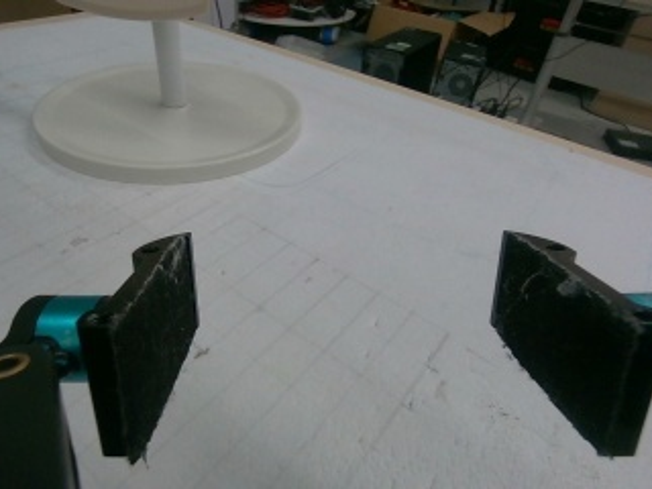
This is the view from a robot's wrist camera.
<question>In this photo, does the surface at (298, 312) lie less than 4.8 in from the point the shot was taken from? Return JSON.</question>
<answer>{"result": false}</answer>
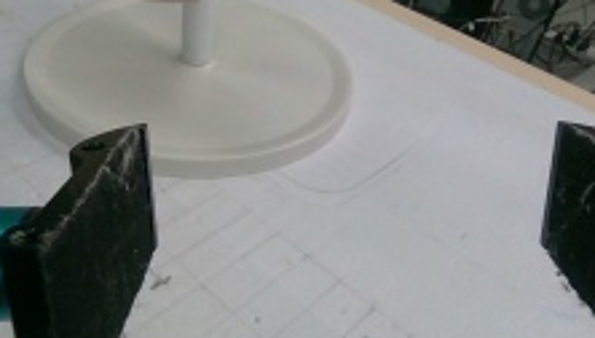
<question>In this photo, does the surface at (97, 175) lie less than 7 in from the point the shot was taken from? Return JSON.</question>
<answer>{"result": true}</answer>
